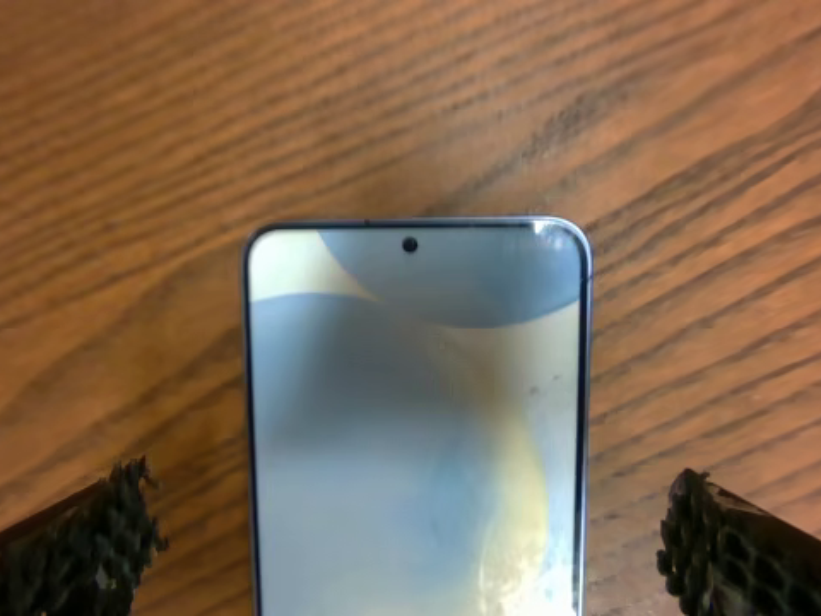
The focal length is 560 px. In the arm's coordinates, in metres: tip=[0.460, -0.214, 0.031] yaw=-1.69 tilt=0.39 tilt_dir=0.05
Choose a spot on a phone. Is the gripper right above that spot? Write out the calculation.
Phone: at (418, 317)
Spot straight below the gripper: (417, 457)
Offset right in the picture ≈ 0.000 m
Offset up in the picture ≈ 0.031 m
Picture right, in the arm's axes = (cos(yaw), sin(yaw)) = (cos(-1.69), sin(-1.69)) = (-0.119, -0.993)
Picture up, in the arm's axes = (-sin(yaw), cos(yaw)) = (0.993, -0.119)
Move = offset right × picture right + offset up × picture up = 0.000 × (-0.119, -0.993) + 0.031 × (0.993, -0.119) = (0.031, -0.004) m
New position = tip + move = (0.460, -0.214) + (0.031, -0.004) = (0.491, -0.218) m
Length of the move = √(0.031² + (-0.004)²) = 0.031 m
Lined up (within 0.02 m)? 0.031 ≥ 0.02, so no
